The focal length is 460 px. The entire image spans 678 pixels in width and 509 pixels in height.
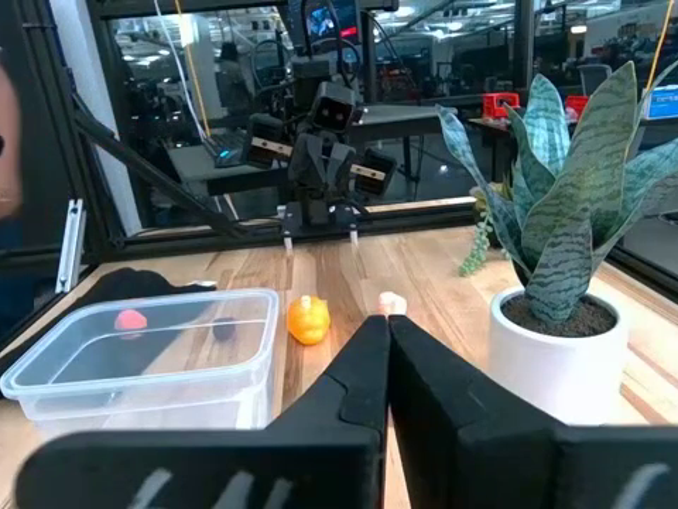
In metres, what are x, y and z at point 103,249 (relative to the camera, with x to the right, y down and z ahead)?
(-0.387, -0.008, 0.758)

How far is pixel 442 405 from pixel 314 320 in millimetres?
409

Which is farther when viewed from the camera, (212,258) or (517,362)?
(212,258)

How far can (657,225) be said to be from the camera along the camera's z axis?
321.7cm

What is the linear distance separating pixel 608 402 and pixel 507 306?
0.096 m

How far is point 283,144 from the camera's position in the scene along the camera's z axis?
0.562 m

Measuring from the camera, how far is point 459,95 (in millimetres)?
3556

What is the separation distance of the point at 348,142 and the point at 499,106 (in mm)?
2761

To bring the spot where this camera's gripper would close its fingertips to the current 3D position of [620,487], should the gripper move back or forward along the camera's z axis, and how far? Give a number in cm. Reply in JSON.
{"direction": "back", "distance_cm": 7.3}

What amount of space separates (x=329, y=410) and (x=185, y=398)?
10.18 inches

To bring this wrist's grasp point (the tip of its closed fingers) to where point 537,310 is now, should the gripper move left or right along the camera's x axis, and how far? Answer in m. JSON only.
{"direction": "right", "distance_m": 0.132}

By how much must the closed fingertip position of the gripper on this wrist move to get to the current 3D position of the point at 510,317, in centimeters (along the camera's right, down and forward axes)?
(11.8, 2.9, 23.7)

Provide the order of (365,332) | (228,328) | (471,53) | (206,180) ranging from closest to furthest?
1. (365,332)
2. (228,328)
3. (206,180)
4. (471,53)

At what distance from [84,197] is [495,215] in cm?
64.4

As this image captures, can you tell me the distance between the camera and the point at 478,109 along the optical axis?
350.0 centimetres

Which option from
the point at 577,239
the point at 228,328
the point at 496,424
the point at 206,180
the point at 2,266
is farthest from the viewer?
the point at 206,180

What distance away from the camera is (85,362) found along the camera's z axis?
37.9cm

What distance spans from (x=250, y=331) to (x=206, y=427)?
11.0 cm

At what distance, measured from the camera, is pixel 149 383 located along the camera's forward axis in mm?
282

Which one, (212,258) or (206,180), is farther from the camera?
(206,180)

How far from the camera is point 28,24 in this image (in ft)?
2.070

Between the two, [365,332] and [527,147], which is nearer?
[365,332]

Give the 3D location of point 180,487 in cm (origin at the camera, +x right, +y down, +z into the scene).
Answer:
(-1.3, 1.9, 3.7)

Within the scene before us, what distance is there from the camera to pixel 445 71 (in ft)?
11.592

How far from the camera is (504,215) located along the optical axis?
330 mm

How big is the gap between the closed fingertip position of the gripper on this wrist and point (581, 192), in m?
0.213

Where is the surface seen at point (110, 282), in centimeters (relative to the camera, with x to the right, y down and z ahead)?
(-28.5, 3.5, 57.6)
